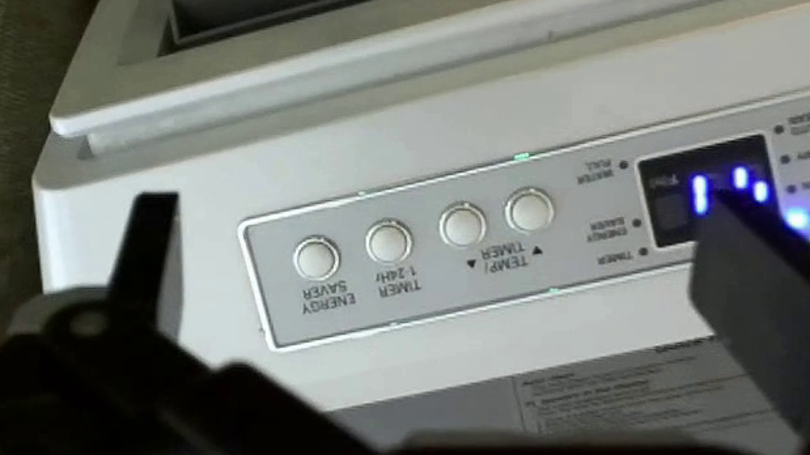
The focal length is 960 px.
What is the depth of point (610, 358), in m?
0.359
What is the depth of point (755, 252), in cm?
14.1
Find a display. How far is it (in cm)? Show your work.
Position in the image: (685, 177)
Edge pixels: (647, 205), (772, 176)
Size in pixels = sqrt((772 - 647)^2 + (205 - 176)^2) = 128 px
True size ≈ 4.0 cm
Depth = focal length * true size / size in pixels = 960 * 4.0 / 128 = 30.0 cm
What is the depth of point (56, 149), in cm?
37.2
